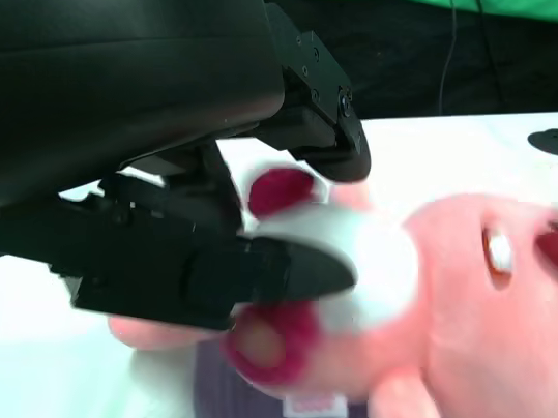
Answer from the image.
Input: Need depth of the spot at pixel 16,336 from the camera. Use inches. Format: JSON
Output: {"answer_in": 9.9}
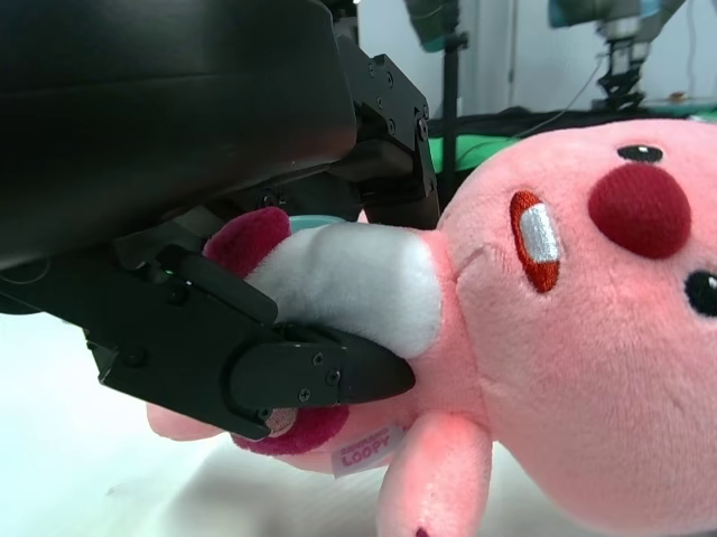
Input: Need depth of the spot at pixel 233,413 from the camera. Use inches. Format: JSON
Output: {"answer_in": 3.6}
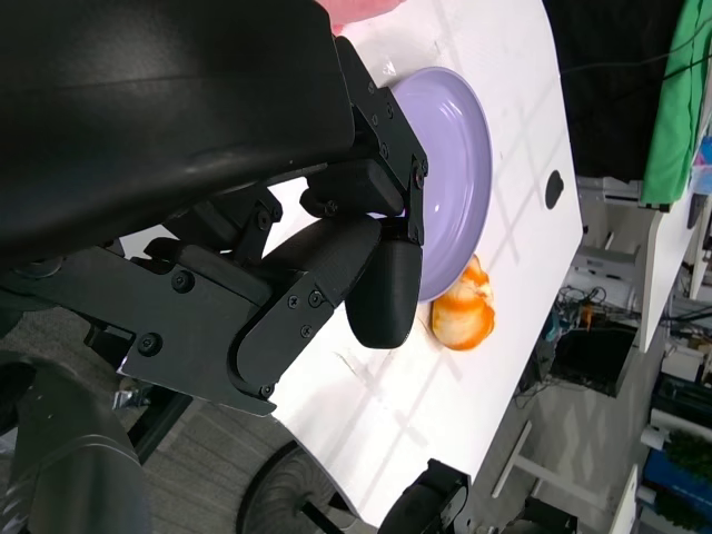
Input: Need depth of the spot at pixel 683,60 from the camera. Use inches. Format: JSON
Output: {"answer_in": 29.6}
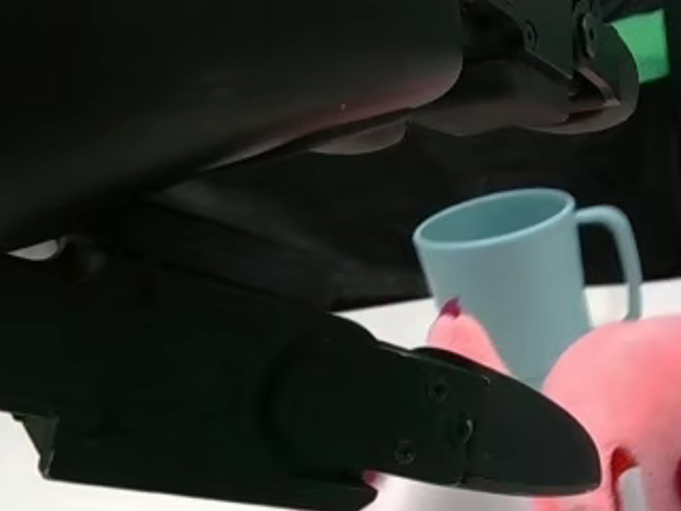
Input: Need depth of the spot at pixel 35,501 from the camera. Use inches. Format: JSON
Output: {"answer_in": 18.4}
